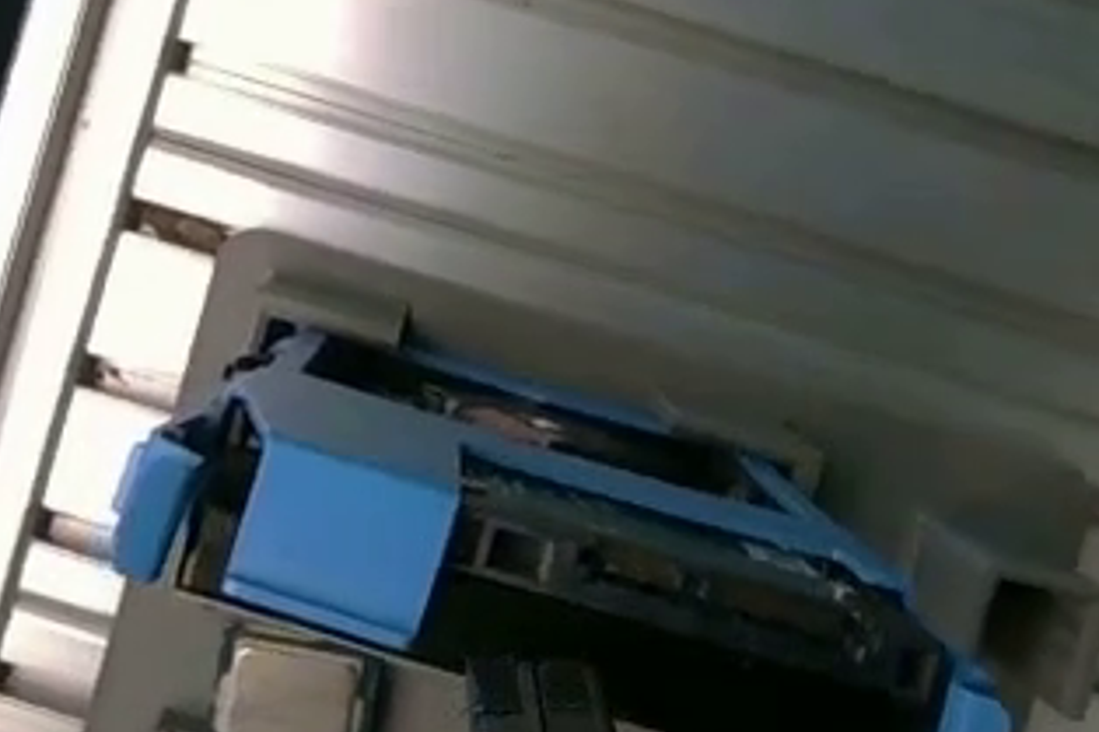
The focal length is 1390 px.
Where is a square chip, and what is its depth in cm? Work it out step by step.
Position in the image: (285, 712)
Opposite edges: (215, 701), (356, 729)
Apparent size = sqrt((356 - 215)^2 + (729 - 701)^2) = 144 px
Real size: about 3.3 cm
Depth = focal length * real size / apparent size = 1390 * 3.3 / 144 = 31.9 cm
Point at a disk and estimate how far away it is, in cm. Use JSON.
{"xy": [544, 509], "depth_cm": 19.3}
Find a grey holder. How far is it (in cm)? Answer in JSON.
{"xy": [1002, 548], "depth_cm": 30.5}
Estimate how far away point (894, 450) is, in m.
0.331
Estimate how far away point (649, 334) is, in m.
0.336
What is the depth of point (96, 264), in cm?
33.7
